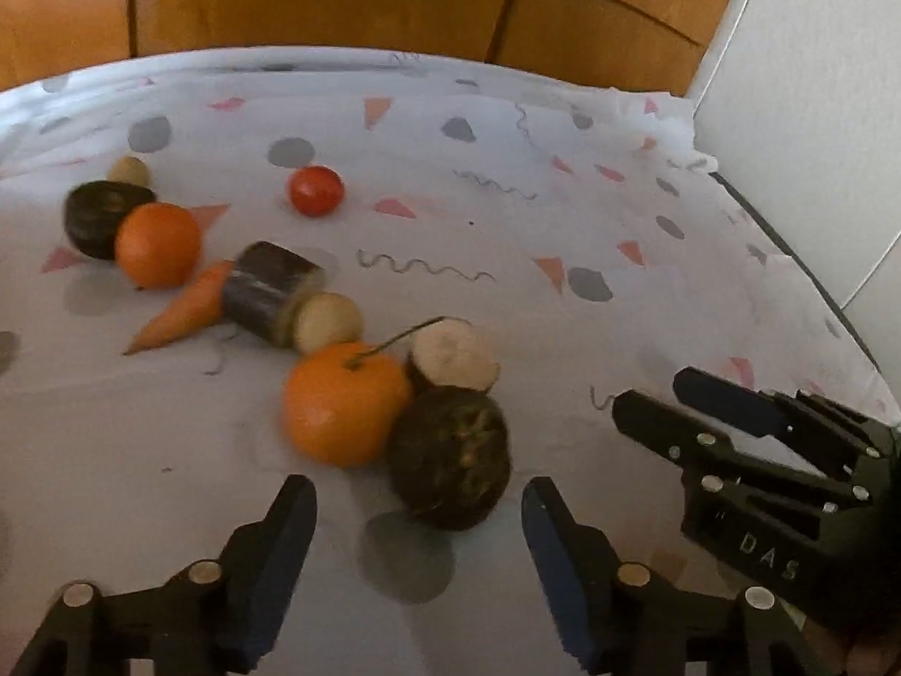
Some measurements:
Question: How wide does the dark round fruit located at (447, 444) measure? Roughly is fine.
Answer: 0.04 m

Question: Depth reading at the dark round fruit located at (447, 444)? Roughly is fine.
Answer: 0.12 m

